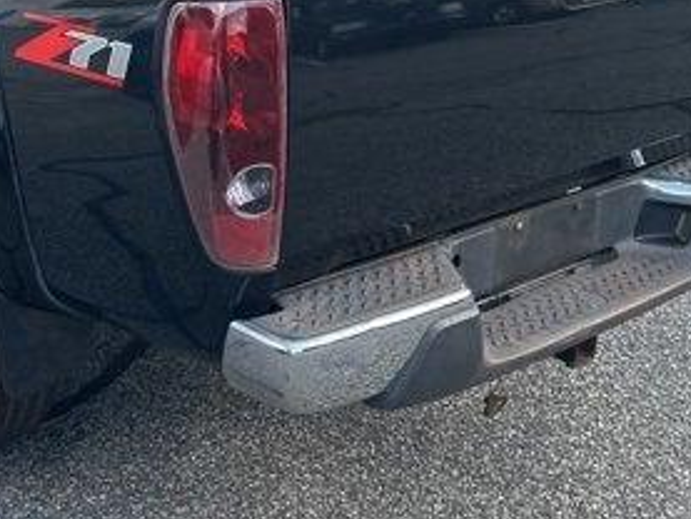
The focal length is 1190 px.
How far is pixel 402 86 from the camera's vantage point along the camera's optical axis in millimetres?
2297

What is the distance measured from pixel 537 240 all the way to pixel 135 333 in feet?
3.18

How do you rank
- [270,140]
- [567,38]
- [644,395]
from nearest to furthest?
[270,140]
[567,38]
[644,395]

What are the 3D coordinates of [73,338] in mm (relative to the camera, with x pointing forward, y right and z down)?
(2663, -611, 179)

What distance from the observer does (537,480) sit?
10.2 feet

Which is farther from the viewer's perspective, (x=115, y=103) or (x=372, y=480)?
(x=372, y=480)

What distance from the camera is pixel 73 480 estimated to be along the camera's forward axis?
9.63 ft

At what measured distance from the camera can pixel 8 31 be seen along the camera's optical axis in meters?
2.29

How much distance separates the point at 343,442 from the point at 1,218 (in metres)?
1.17

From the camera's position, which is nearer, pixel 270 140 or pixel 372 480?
pixel 270 140

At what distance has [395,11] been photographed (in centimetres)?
222

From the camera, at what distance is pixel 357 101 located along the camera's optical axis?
2219 millimetres

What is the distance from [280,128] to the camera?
6.86 feet

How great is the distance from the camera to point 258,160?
209 cm

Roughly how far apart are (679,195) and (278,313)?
47.3 inches

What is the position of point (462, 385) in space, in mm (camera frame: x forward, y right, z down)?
(2439, 225, 244)

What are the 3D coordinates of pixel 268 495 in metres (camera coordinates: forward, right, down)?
(2.95, -0.19, 0.56)

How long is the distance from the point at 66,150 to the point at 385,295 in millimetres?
672

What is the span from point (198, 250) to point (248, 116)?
277 mm

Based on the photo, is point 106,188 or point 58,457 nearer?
point 106,188

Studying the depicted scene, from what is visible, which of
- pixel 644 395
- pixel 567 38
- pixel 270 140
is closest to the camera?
pixel 270 140

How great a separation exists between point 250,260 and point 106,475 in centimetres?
105

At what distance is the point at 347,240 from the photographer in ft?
7.70
